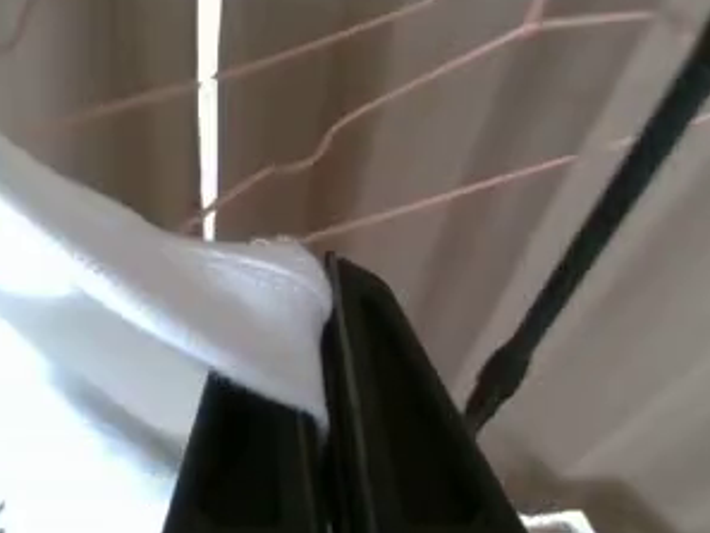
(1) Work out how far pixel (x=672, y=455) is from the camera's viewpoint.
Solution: It's about 44.1 inches away.
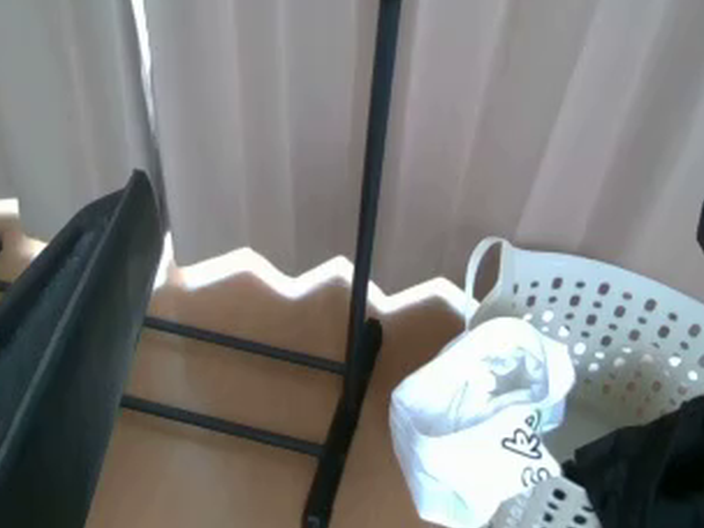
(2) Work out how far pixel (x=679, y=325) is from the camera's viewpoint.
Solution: It's about 42.7 inches away.
